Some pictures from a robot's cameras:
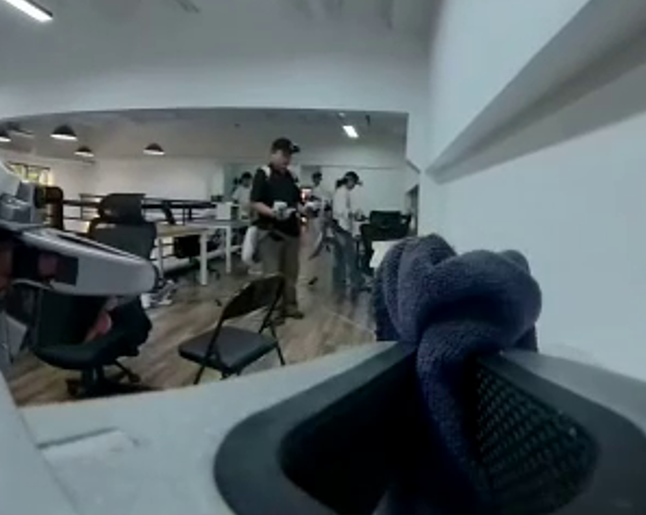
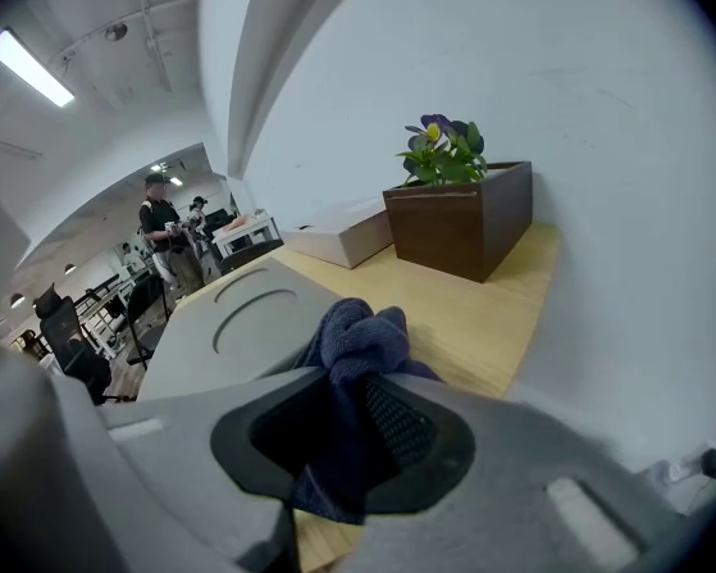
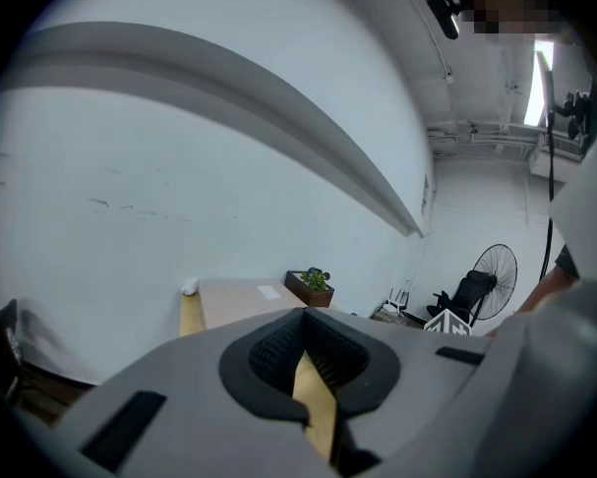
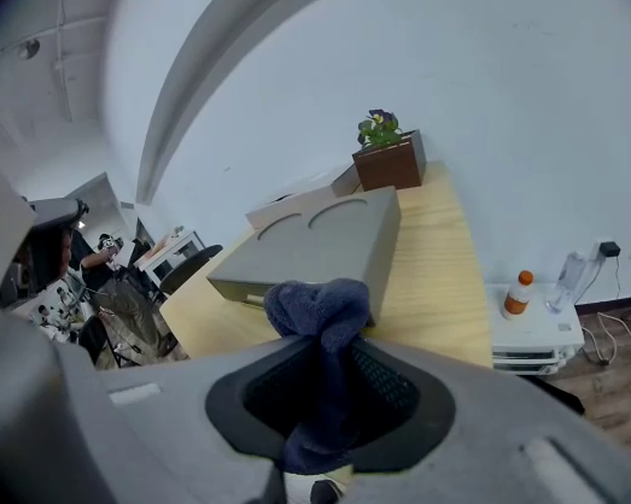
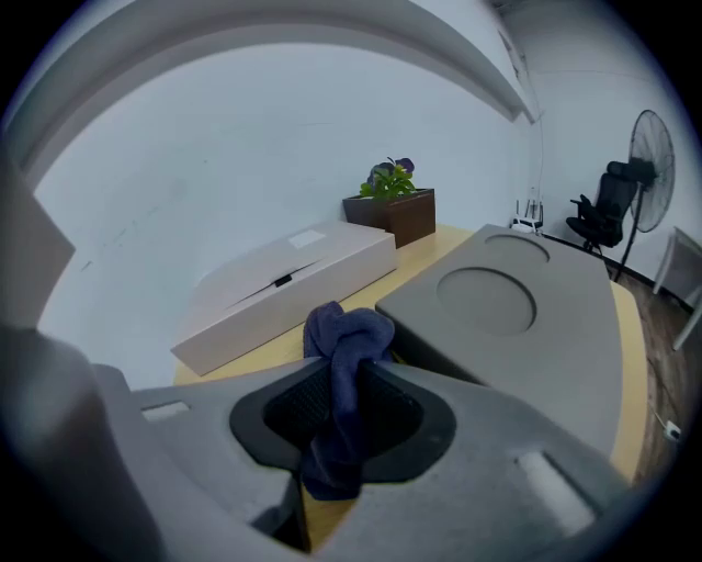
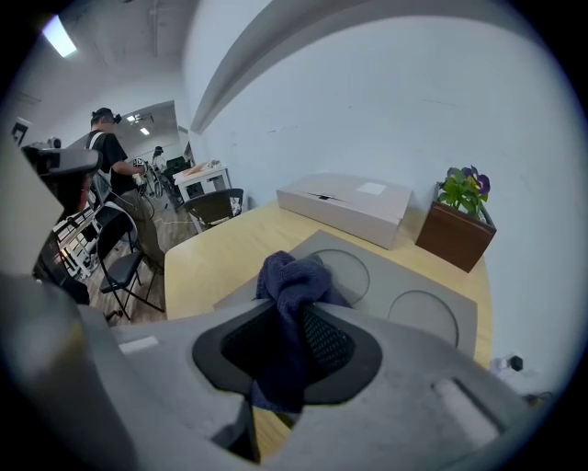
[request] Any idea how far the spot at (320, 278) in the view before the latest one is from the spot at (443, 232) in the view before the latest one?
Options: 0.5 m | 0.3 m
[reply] 0.3 m
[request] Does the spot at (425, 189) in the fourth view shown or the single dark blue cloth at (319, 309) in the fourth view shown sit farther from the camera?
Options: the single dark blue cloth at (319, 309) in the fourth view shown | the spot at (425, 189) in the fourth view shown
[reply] the spot at (425, 189) in the fourth view shown
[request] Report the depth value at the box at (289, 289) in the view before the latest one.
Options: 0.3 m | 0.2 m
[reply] 0.2 m
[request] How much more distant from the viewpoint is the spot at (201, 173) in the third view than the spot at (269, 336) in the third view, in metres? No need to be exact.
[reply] 0.3 m
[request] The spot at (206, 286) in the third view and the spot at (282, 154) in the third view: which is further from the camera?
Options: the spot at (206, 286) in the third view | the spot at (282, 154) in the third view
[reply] the spot at (282, 154) in the third view
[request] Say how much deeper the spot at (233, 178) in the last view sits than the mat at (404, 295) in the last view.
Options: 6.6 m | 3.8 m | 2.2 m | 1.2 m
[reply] 1.2 m
